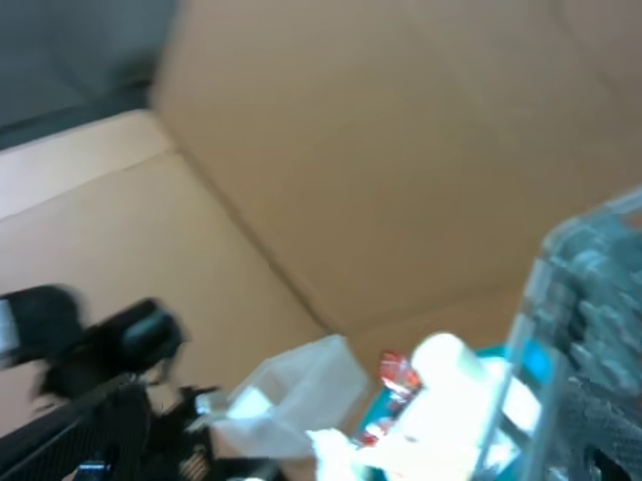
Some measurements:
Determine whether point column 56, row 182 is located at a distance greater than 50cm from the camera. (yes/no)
yes
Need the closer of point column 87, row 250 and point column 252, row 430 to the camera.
point column 252, row 430
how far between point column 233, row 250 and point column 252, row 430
47.4cm
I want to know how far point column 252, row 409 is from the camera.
88.7cm
